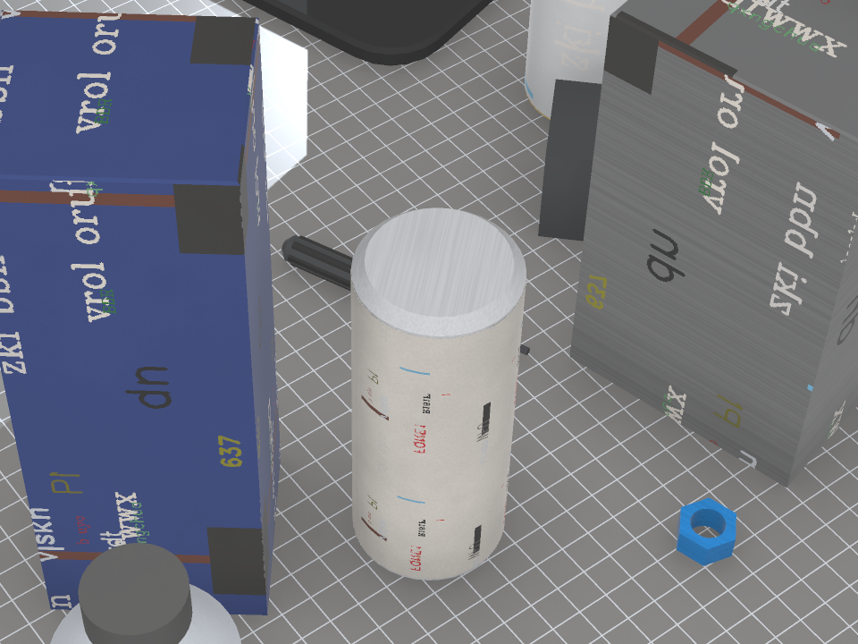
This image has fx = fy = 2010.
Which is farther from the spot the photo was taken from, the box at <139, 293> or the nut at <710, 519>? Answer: the nut
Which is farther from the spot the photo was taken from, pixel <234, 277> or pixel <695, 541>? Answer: pixel <695, 541>
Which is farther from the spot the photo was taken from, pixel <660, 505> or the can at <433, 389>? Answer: pixel <660, 505>
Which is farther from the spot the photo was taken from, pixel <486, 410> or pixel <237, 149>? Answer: pixel <486, 410>
